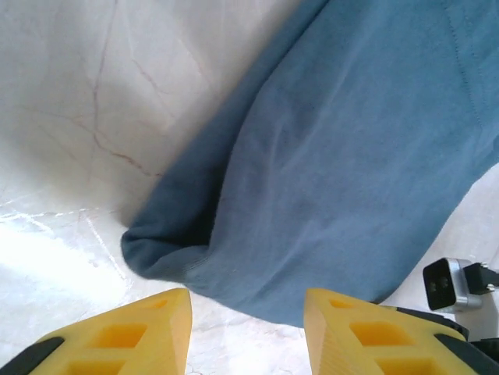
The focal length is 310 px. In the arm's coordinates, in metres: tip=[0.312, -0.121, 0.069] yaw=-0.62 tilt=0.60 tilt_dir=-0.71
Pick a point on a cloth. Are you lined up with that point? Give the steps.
Cloth: at (333, 166)
Going straight down, the gripper lands at: (181, 226)
Offset right in the picture ≈ 0.084 m
Offset up in the picture ≈ 0.008 m
Picture right, in the arm's axes = (cos(yaw), sin(yaw)) = (cos(-0.62), sin(-0.62)) = (0.814, -0.581)
Picture up, in the arm's axes = (-sin(yaw), cos(yaw)) = (0.581, 0.814)
Move = offset right × picture right + offset up × picture up = 0.084 × (0.814, -0.581) + 0.008 × (0.581, 0.814) = (0.073, -0.042) m
Goal = tip + move = (0.312, -0.121) + (0.073, -0.042) = (0.385, -0.163) m
Length of the move = √(0.073² + (-0.042)²) = 0.084 m
Lined up (within 0.02 m)? 0.084 ≥ 0.02, so no
